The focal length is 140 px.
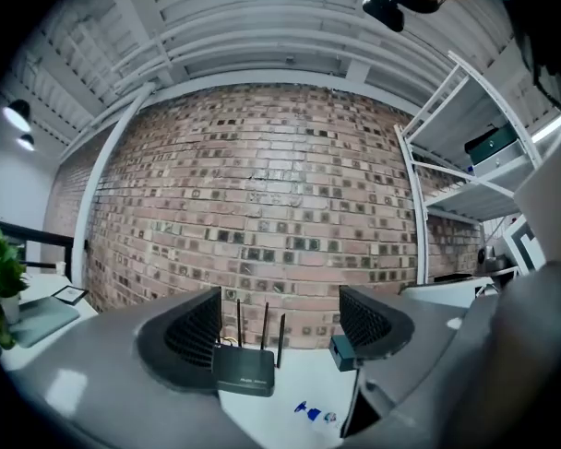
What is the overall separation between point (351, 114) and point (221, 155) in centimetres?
85.1

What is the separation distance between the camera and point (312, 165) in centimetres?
62.8

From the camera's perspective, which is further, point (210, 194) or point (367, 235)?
point (210, 194)

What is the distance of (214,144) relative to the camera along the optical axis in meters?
0.67

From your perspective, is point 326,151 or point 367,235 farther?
point 326,151

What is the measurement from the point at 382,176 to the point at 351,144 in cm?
24.8

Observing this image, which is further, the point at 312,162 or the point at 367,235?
the point at 312,162

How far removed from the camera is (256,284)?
0.53 meters

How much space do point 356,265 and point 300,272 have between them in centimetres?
24.4

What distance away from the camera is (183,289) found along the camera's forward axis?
1.719 feet

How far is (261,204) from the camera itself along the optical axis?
23.39 inches

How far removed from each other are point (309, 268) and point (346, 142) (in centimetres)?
69.2

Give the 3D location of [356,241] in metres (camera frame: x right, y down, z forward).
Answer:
(0.329, 0.073, 0.554)

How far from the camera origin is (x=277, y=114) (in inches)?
27.57

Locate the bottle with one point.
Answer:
(312, 414)

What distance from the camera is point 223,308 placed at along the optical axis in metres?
0.51

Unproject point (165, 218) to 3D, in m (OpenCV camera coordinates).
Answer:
(-0.580, -0.030, 0.590)

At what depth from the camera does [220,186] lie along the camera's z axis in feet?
2.02
